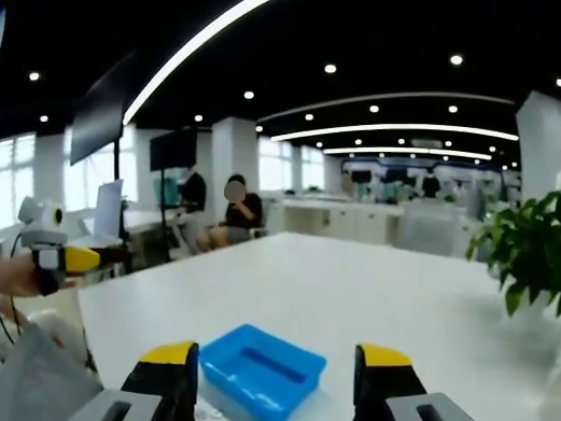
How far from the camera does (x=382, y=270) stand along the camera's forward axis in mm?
746

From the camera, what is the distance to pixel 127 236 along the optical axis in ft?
2.860

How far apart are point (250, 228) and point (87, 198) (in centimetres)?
307.2

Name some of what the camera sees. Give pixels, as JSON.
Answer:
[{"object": "plant", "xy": [538, 249]}]

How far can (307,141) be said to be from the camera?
5.495m

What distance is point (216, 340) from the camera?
315 millimetres

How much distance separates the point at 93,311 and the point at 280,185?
521.6 centimetres

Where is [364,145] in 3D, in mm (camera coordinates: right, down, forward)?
(2058, -1625, 5218)

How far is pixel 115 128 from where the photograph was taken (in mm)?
587

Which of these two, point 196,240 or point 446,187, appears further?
point 446,187

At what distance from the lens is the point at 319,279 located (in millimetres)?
693

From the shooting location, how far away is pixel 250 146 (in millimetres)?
4266

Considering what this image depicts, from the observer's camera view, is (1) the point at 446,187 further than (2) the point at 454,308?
Yes

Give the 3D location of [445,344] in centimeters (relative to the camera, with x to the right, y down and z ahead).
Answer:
(34.2, 25.9, 31.5)

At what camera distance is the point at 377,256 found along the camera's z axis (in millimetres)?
905

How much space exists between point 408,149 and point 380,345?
5.362 meters

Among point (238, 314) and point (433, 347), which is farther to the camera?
point (238, 314)

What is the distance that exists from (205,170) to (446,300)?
4.733 meters
